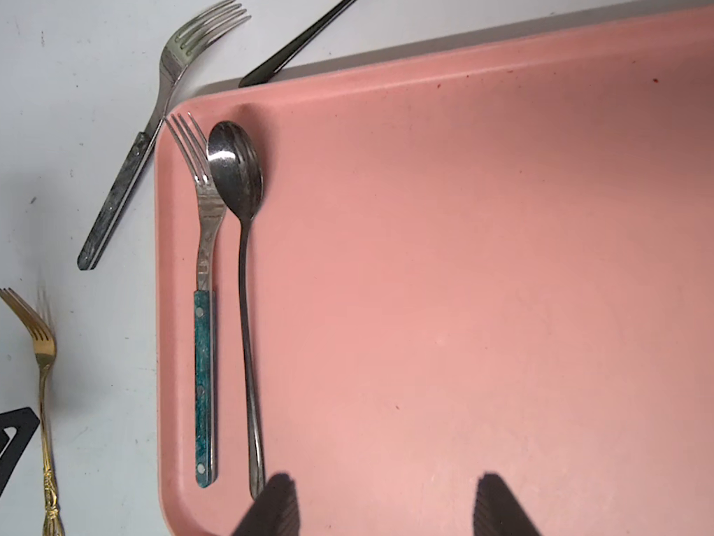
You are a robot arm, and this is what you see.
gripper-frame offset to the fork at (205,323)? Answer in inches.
Left 4.5 inches, down 3.6 inches and forward 6.9 inches
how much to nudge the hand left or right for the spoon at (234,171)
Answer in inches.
Left 3.5 inches
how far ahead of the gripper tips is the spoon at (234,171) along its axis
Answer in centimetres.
20.0 centimetres
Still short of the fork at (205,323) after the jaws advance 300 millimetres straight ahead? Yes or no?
No
